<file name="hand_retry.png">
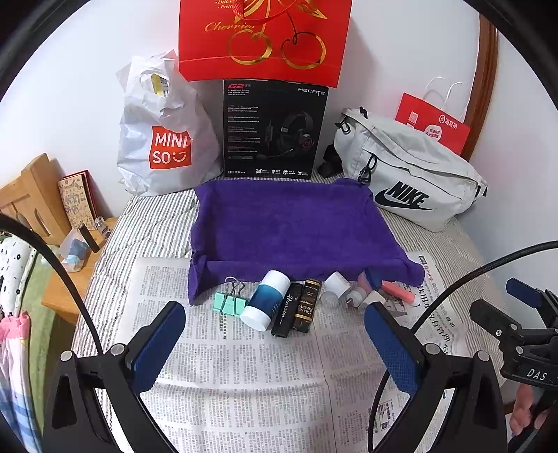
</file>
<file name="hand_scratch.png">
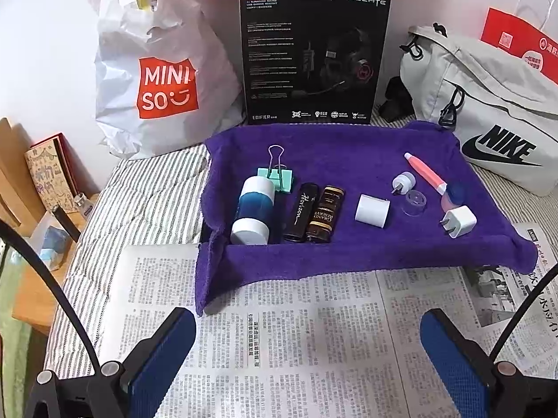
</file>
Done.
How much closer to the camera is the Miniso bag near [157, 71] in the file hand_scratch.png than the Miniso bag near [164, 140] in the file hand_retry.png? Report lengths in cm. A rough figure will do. 6
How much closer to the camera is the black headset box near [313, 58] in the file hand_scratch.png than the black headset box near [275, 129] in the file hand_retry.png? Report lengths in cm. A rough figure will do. 6
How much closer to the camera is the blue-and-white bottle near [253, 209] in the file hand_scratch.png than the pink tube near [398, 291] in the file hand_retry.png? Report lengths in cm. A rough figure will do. 4
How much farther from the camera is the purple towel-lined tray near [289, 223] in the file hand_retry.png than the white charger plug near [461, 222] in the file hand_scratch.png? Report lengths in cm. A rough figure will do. 12
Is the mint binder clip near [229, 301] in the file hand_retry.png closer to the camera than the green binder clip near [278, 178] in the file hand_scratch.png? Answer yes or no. yes
